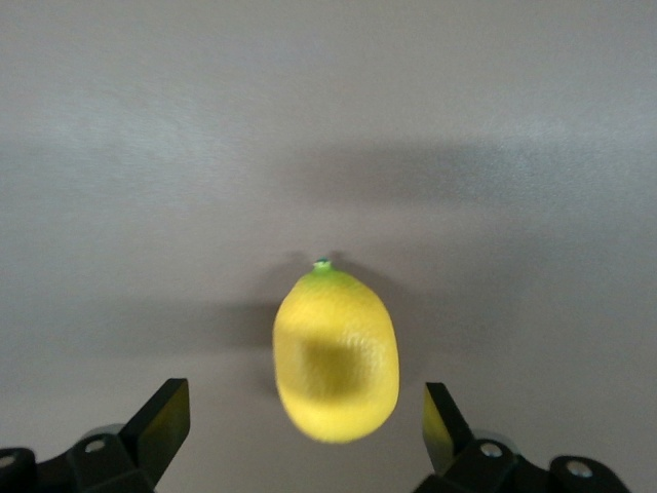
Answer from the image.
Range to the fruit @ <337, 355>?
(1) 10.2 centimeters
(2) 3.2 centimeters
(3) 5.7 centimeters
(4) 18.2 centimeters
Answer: (4)
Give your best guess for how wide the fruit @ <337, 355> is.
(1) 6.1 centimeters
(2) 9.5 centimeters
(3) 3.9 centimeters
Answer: (1)
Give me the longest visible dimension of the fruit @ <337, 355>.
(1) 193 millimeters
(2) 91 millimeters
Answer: (2)
